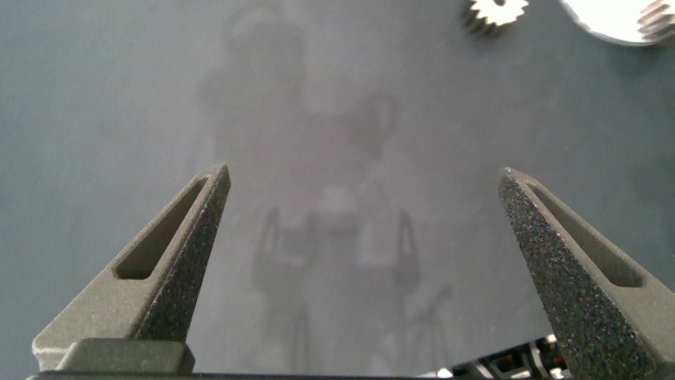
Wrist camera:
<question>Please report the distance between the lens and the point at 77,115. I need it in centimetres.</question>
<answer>around 27.6 cm</answer>
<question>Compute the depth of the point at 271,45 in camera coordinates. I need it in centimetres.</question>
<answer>around 28.9 cm</answer>
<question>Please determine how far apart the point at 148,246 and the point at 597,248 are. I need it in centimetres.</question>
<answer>around 11.2 cm</answer>
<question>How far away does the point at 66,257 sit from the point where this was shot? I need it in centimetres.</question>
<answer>around 27.0 cm</answer>
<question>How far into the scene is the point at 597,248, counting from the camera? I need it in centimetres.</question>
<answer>around 9.1 cm</answer>
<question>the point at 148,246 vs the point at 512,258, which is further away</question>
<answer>the point at 512,258</answer>
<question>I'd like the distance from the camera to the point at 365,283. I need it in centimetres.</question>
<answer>around 28.5 cm</answer>
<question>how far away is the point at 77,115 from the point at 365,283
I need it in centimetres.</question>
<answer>around 26.3 cm</answer>
